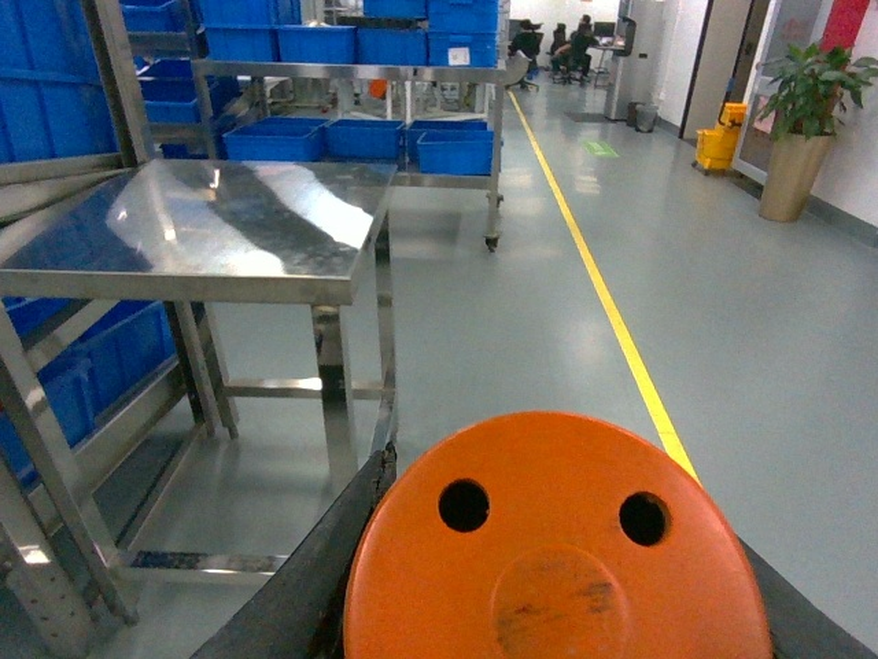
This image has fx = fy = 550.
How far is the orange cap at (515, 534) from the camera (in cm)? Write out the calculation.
True size ≈ 4.6 cm
Opposite edges: (362, 534), (734, 534)
Size in the image = 734 - 362 = 372 px
Distance from the camera = focal length · true size / size in the image = 550 · 4.6 / 372 = 6.8 cm
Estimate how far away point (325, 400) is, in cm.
80.8
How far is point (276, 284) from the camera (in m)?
0.71
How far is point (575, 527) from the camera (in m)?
0.06
